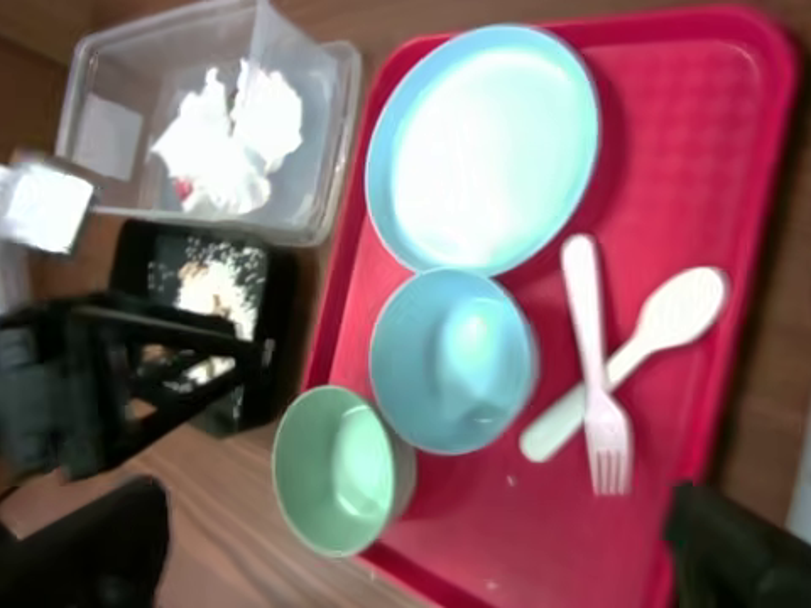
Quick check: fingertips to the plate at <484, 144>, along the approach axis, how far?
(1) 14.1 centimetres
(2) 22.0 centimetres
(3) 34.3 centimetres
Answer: 3
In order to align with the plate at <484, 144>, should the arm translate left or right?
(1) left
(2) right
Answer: 2
